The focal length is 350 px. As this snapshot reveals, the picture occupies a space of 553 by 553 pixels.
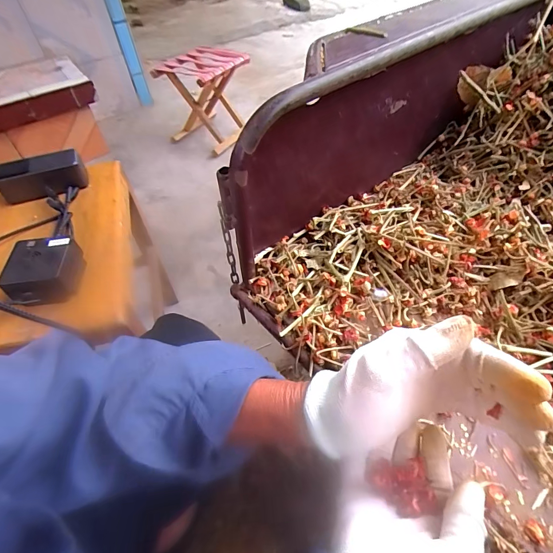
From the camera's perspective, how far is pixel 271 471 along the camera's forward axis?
647 mm

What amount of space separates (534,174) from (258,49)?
6.958 ft

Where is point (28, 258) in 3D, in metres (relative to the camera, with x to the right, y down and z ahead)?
(-0.320, -0.023, 0.446)

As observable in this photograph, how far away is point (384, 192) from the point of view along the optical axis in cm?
56.2

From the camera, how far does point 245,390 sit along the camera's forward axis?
0.870ft

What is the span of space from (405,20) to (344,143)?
18.2cm

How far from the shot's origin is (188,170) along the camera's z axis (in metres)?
1.370

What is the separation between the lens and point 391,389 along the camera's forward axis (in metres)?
0.214

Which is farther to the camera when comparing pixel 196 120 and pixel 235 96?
pixel 235 96

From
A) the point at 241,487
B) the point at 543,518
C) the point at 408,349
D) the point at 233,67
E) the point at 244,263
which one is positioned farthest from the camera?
the point at 233,67

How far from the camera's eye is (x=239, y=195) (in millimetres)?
360

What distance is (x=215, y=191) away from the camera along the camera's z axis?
1277mm

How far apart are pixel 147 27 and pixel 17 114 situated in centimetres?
142.1

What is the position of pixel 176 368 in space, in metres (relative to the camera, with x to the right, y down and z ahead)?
(-0.083, 0.076, 0.286)

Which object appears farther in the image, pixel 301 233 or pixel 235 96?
pixel 235 96

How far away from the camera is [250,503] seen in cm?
63.2

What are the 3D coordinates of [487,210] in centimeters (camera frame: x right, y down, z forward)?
(29.0, -9.0, 47.4)

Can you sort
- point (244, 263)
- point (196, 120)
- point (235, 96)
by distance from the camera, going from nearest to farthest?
point (244, 263), point (196, 120), point (235, 96)

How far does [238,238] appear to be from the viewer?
41.0 cm

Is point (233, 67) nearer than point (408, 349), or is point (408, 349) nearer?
point (408, 349)

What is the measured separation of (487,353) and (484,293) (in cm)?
25.6

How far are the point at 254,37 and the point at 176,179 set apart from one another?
1331 millimetres

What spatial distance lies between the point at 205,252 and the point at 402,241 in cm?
74.0
